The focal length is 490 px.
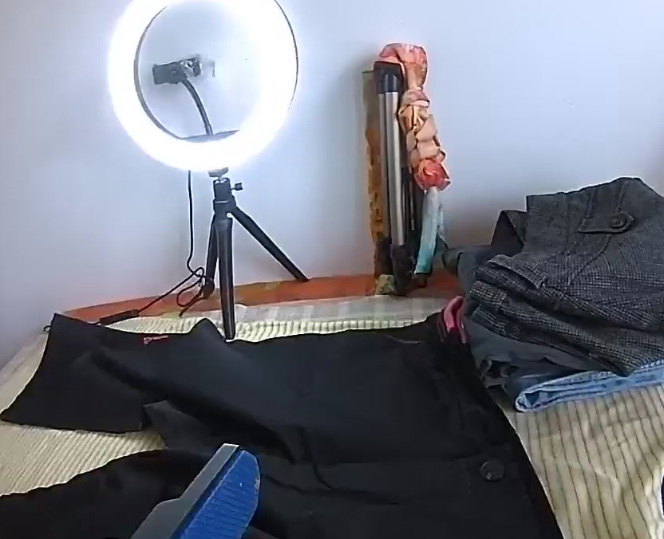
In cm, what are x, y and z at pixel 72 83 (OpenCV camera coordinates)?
(-43.6, -29.9, 67.4)

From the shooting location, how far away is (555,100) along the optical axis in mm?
584

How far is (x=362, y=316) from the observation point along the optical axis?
2.000 feet

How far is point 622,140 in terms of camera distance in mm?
586

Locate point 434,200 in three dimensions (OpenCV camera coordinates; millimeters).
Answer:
(125, -87, 597)

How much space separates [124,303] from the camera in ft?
2.683

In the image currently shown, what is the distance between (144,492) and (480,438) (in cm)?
29.1

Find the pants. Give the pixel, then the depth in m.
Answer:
[357, 473], 0.356 m

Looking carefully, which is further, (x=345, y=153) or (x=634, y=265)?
(x=345, y=153)

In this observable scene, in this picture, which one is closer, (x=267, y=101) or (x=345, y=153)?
(x=267, y=101)

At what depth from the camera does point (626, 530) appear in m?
0.249

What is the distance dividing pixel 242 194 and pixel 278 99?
0.197 meters

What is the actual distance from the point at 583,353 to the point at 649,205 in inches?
8.07

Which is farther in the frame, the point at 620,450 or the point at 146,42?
the point at 146,42

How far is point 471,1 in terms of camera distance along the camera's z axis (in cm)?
54.7

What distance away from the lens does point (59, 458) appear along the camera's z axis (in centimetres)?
45.2

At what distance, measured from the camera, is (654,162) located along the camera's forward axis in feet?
1.930

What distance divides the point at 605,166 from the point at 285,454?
0.566 m
